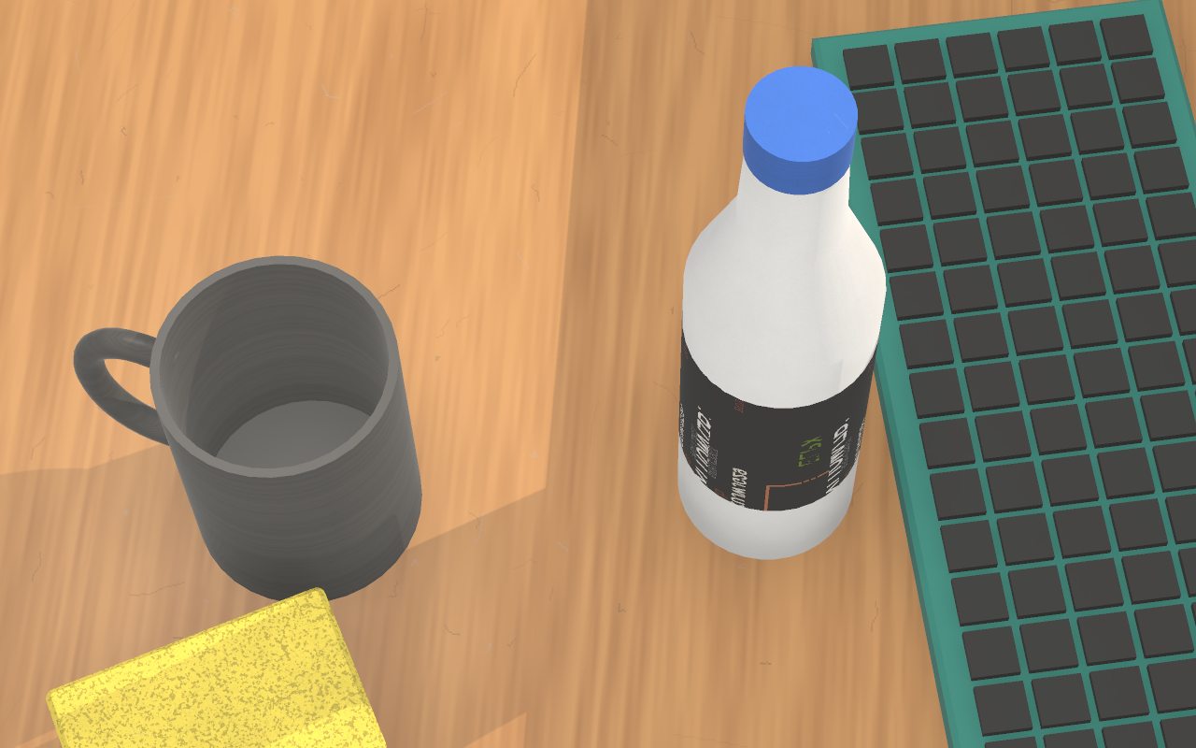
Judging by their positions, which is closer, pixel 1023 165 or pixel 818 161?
pixel 818 161

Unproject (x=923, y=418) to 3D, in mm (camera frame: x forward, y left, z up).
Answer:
(920, -110, -15)

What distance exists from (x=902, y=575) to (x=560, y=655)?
118 millimetres

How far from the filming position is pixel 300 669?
33.65 inches

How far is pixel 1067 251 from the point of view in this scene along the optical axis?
0.95 metres

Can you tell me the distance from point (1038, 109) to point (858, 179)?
0.07m

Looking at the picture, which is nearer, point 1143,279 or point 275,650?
point 275,650

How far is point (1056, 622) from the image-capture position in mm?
882

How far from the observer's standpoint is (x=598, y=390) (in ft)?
3.09

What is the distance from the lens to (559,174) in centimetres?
98.2

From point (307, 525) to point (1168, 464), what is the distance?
288 millimetres

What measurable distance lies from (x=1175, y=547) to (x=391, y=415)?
265mm

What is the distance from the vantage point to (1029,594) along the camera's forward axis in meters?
0.89

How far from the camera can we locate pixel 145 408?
90.7cm

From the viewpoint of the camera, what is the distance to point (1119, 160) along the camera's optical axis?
37.84 inches

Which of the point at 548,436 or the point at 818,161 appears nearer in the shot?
the point at 818,161

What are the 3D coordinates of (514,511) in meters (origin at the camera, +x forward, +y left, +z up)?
(0.921, 0.028, -0.047)
